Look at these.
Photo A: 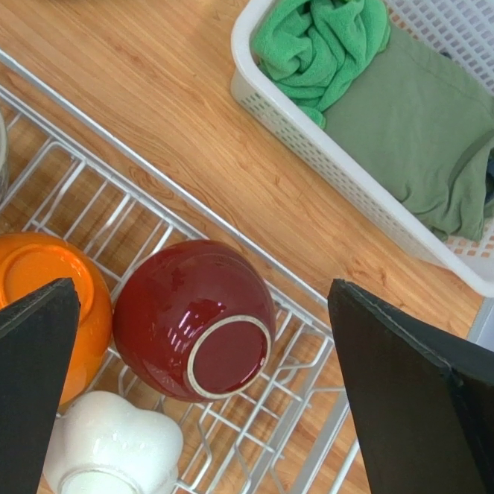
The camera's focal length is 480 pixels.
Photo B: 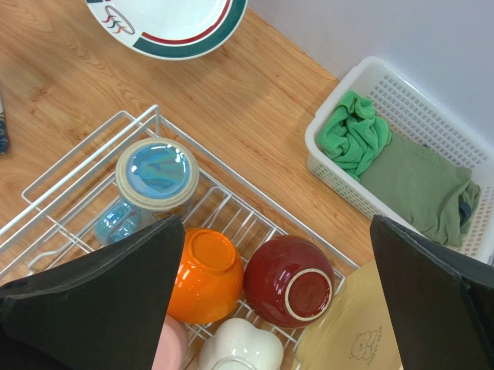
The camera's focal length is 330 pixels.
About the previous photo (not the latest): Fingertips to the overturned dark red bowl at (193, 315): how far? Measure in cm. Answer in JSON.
{"estimate_cm": 15.0}
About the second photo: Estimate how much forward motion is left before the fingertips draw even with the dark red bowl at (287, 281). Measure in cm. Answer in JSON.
{"estimate_cm": 6.8}
